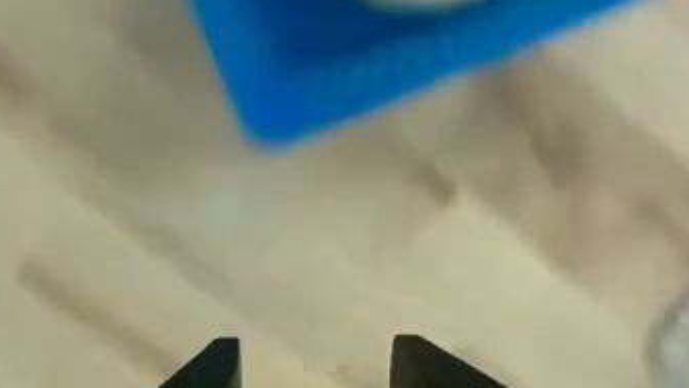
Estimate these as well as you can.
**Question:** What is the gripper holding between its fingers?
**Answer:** Nothing

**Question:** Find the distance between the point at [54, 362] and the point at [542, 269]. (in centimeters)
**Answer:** 20.2

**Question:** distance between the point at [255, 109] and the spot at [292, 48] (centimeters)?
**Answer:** 5.6

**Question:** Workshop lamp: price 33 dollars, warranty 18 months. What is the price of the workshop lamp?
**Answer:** 33 dollars

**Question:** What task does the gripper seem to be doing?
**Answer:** It seems to be moving over a table near some objects, but the exact task isn't clear.

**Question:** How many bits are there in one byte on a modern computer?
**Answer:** Eight bits

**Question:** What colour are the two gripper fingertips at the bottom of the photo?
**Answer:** Black

